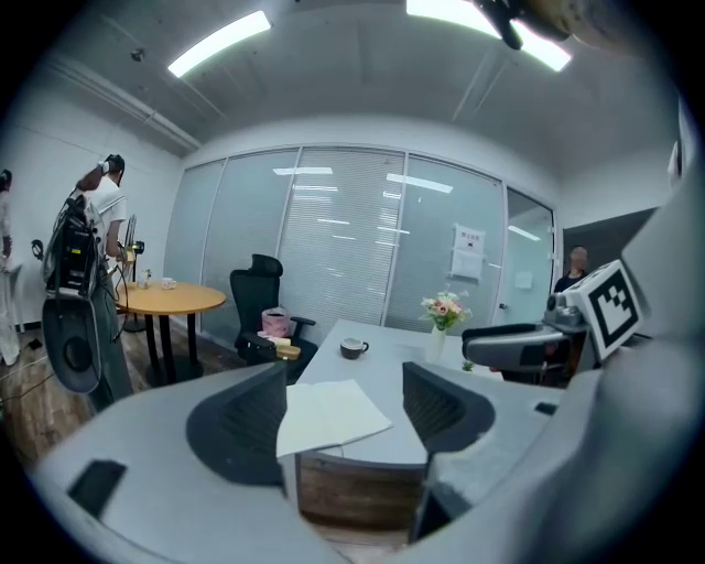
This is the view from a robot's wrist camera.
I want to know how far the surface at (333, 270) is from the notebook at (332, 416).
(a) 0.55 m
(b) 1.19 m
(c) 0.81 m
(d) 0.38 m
b
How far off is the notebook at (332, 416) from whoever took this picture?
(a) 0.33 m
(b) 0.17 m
a
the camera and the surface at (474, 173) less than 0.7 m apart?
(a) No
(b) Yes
a
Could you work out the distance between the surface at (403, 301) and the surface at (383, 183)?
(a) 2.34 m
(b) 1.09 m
b
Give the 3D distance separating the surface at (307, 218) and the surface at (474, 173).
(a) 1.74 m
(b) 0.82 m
a
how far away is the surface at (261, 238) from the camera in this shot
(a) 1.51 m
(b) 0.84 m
a
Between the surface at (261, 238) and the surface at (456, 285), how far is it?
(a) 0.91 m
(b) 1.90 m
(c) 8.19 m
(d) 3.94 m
b
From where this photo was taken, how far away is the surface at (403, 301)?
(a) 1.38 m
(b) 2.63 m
a
